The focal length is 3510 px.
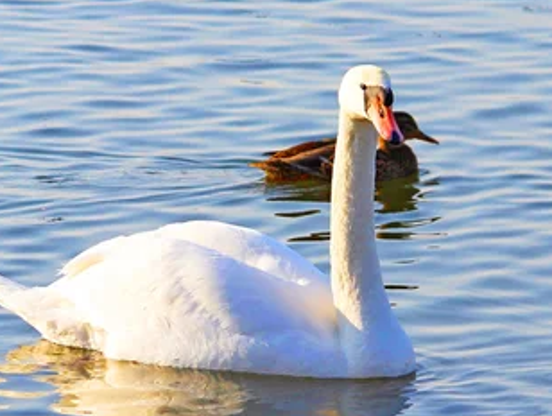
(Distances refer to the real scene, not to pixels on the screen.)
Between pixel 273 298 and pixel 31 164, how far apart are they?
17.8ft

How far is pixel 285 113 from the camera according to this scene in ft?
73.4

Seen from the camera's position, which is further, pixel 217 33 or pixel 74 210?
pixel 217 33

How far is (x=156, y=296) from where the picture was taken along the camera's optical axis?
15.0 meters

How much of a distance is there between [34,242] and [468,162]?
143 inches

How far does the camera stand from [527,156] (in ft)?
67.2

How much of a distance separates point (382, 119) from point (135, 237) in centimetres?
186

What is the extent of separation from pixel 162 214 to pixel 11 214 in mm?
837

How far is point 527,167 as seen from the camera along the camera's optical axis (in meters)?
20.1

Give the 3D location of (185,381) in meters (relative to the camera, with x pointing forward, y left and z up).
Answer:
(14.77, 0.38, -0.73)

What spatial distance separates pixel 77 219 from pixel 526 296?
3.23 meters

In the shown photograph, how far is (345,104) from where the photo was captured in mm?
14695

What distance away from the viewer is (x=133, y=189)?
19486mm

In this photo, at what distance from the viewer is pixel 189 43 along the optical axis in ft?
82.6

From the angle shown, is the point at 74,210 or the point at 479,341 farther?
the point at 74,210

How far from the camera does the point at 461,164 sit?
813 inches

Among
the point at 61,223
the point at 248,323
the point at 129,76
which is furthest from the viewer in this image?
the point at 129,76

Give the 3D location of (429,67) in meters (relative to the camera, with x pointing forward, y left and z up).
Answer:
(24.08, -1.05, 0.96)

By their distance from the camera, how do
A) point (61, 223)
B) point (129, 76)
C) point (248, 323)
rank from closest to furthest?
point (248, 323) < point (61, 223) < point (129, 76)

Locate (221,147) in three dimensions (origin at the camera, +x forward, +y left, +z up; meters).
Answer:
(20.94, 0.33, 0.36)

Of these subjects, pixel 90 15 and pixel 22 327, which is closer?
pixel 22 327

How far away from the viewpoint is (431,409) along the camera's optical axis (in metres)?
14.0

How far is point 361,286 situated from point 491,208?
4.04 m
